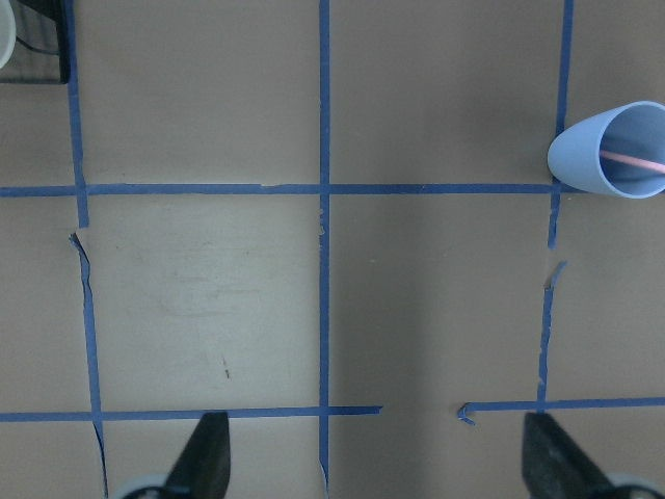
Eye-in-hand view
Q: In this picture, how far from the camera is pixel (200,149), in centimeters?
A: around 48.5 cm
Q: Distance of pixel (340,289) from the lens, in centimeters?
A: around 51.9 cm
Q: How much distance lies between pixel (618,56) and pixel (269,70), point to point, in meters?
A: around 0.351 m
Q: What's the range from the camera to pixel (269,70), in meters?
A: around 0.474 m
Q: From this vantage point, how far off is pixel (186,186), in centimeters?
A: around 49.0 cm
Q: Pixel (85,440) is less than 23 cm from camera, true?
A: no
